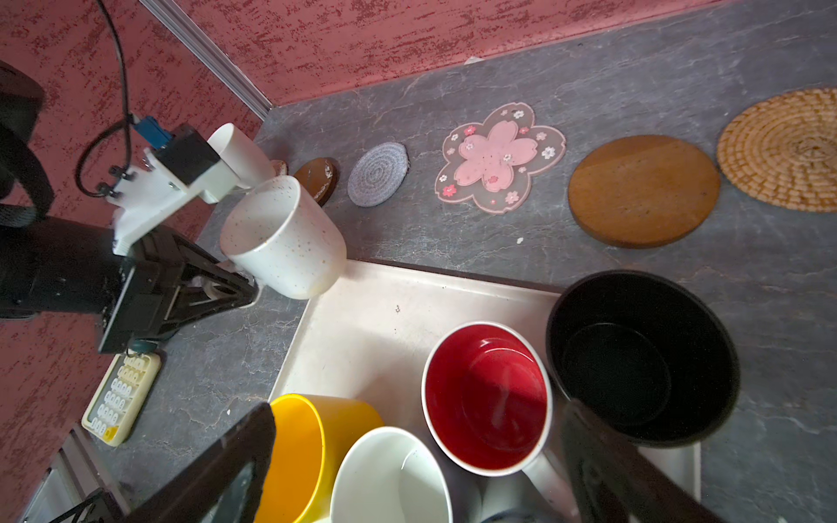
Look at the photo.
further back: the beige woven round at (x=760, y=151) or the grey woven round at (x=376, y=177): The grey woven round
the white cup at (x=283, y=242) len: 12.4 cm
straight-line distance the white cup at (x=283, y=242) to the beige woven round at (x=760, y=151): 40.6 cm
